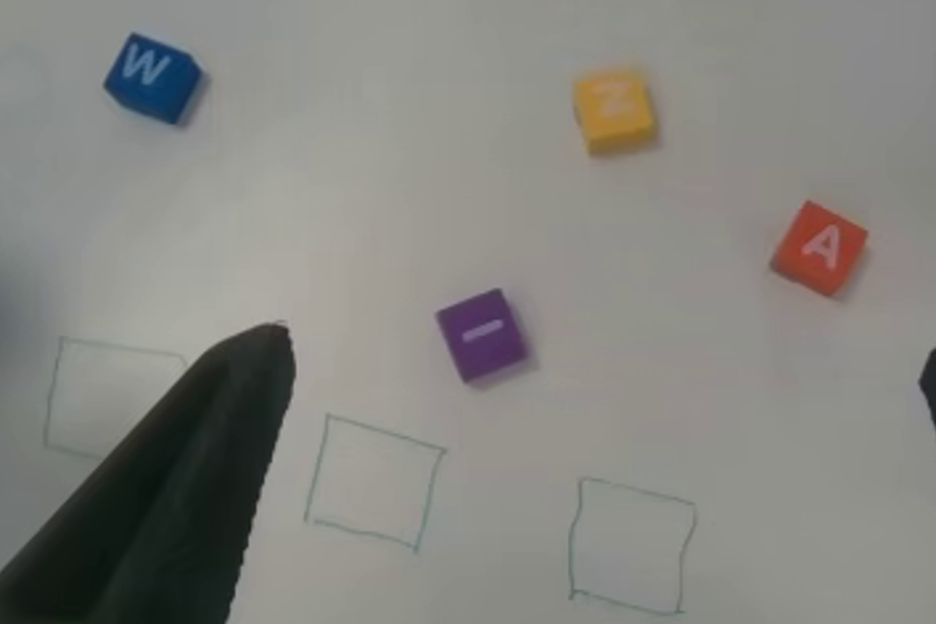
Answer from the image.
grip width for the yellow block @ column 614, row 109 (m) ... 0.031
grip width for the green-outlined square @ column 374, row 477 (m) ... 0.052
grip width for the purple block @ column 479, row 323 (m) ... 0.029
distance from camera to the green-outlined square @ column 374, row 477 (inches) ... 14.3
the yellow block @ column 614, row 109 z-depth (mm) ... 374
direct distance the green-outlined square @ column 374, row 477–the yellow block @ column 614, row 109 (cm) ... 19.0
